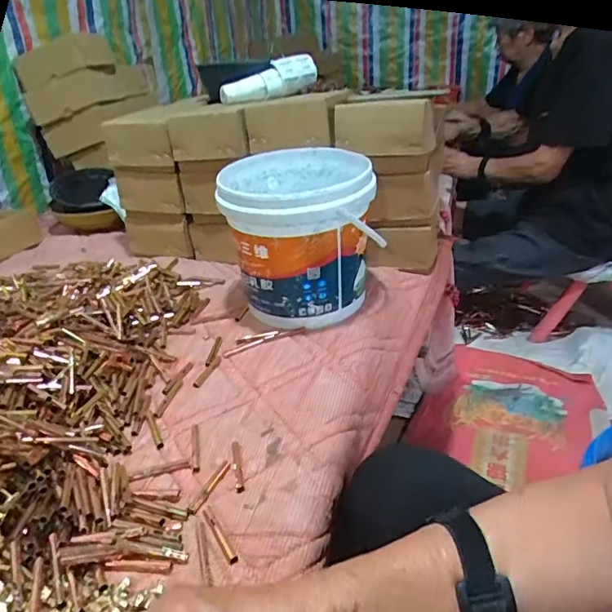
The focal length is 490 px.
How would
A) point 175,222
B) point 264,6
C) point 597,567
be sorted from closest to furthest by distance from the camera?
1. point 597,567
2. point 175,222
3. point 264,6

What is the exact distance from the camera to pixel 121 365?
1.959 ft

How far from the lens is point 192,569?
1.245 feet

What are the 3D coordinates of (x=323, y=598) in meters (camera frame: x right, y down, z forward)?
(0.011, 0.181, 0.300)

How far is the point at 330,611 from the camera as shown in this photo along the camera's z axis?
11.55 inches

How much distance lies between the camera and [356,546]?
1.365ft

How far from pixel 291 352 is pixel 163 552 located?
28.7 cm

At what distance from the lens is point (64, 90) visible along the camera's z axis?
103.3 centimetres

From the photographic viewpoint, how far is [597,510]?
1.092 feet

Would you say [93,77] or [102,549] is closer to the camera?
[102,549]

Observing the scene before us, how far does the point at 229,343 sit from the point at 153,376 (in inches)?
4.11

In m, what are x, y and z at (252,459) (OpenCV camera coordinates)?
(-0.052, 0.150, 0.474)

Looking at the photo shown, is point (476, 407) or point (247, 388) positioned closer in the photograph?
point (247, 388)

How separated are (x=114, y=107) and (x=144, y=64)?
492mm

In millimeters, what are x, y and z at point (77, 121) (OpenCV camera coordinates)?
(-502, -403, 1064)

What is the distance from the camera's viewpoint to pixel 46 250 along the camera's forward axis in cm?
99.4

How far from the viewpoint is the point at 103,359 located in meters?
0.599

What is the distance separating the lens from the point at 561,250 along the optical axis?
4.157 feet

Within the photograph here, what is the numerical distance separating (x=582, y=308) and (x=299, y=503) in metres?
1.324

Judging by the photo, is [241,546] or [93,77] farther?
[93,77]

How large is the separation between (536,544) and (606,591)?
0.053m

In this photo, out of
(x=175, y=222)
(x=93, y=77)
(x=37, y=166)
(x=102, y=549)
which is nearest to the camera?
(x=102, y=549)

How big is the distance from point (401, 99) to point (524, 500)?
0.581 metres
